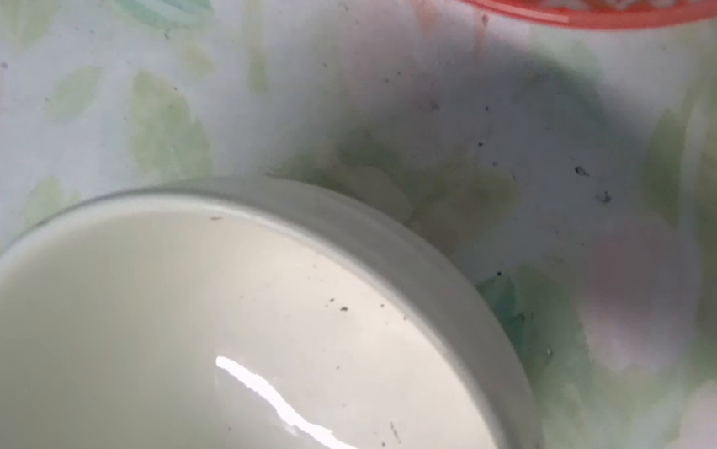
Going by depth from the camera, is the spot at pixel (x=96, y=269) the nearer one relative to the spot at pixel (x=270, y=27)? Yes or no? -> Yes
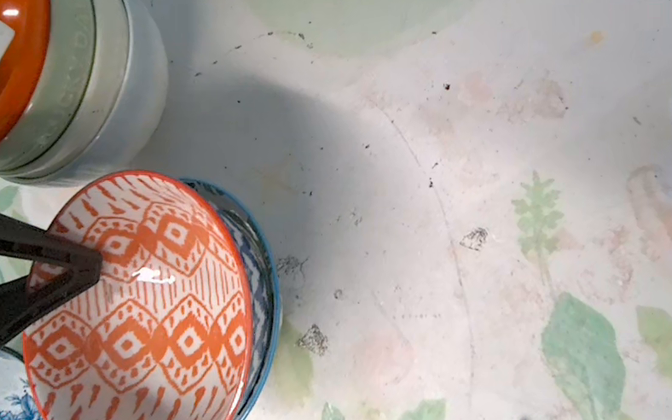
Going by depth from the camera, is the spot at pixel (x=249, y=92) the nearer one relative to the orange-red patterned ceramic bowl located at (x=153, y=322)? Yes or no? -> No
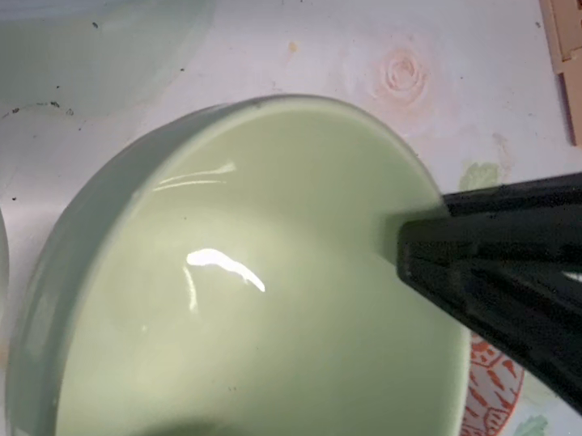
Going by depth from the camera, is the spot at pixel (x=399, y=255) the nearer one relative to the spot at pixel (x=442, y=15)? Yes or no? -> Yes
